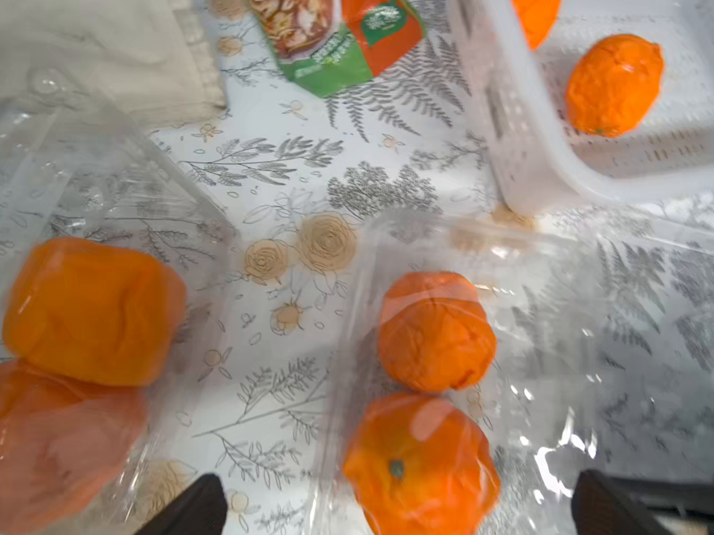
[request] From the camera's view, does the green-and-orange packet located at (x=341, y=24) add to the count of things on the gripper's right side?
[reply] no
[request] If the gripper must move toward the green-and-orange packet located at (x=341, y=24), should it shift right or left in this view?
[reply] left
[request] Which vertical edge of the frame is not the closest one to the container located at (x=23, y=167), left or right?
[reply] right
